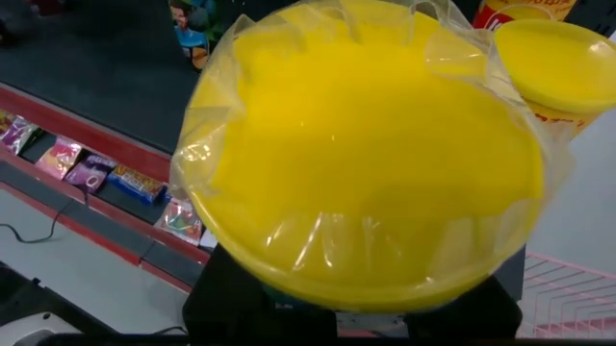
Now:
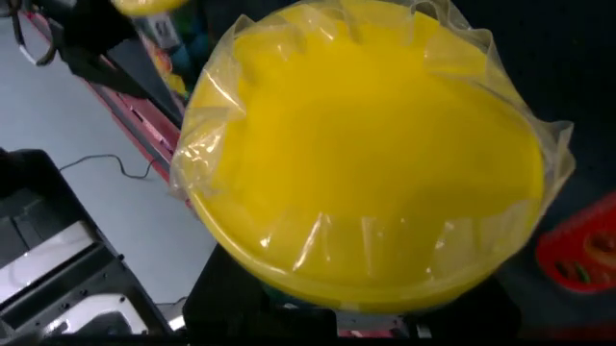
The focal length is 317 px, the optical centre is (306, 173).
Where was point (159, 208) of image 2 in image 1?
[76, 265]
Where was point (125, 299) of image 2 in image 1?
[51, 315]
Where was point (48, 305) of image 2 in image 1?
out of view
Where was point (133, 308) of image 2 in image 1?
[64, 321]
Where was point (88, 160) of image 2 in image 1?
out of view
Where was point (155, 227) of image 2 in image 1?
[75, 288]
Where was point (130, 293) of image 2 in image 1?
[57, 309]
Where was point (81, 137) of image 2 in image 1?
out of view
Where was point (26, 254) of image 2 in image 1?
out of view
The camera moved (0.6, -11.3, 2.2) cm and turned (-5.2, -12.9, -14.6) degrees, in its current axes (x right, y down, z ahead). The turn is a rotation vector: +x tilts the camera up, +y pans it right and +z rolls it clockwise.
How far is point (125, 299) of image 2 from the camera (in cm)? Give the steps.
Same point in image 1: (51, 315)
Lens distortion: small
Without the rotation = (51, 315) rotated by (5.2, 12.9, 14.6) degrees = (137, 216)
Disparity in y = 216 − 299 = -83 px
Pixels from centre = 216 − 173 = 43 px
Depth = (focal length × move down − pixels from centre × move ahead) ÷ disparity = (317 × (-11.3) − 43 × 2.2) ÷ (-83) = (-3582.1 − 94.6) ÷ (-83) = -3676.7 ÷ (-83) = 44.3 cm
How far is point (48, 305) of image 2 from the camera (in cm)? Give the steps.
Same point in image 1: out of view, so can't triangulate
Estimated depth ≈ 44.1 cm
